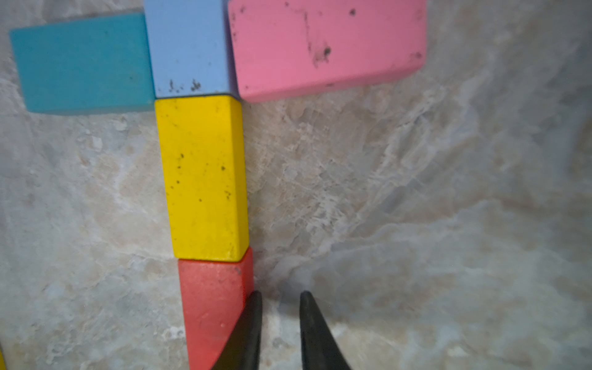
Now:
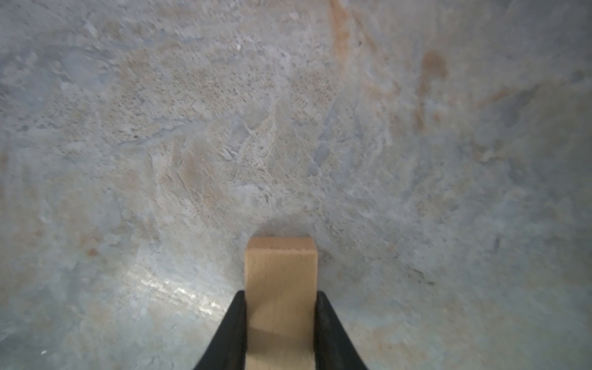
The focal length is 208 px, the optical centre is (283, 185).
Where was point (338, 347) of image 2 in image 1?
on the gripper
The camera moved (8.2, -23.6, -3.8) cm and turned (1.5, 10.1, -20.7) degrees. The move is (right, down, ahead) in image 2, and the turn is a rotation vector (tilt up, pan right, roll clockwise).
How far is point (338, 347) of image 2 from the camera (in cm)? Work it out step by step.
Same point in image 1: it moves with the camera, so can't triangulate
Depth by eye ≈ 6.2 cm
